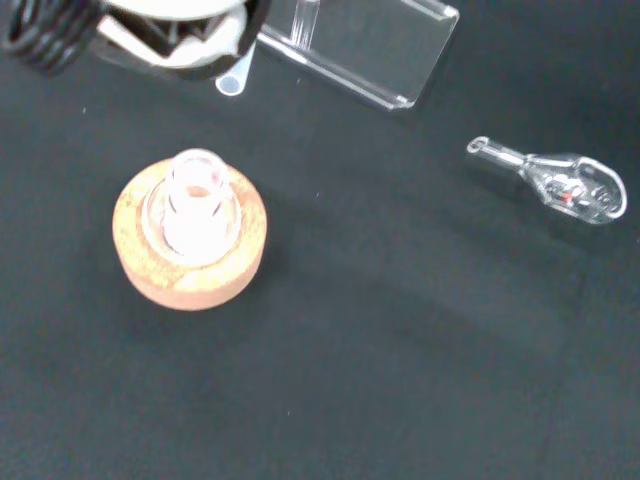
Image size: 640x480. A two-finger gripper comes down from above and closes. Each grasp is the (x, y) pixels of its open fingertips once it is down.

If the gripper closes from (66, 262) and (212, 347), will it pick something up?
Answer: No

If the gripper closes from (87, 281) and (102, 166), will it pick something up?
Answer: No

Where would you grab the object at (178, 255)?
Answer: [[114, 167], [264, 251]]

